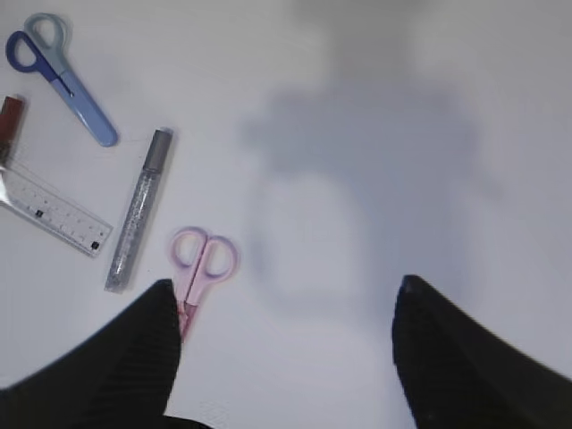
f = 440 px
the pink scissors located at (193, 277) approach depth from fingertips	18.2cm
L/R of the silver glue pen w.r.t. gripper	left
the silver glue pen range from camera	33.5cm
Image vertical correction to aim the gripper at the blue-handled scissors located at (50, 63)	up
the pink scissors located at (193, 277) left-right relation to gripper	left
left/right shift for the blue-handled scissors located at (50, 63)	left: 17.9cm
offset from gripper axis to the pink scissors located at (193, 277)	left: 6.6cm and down: 12.1cm
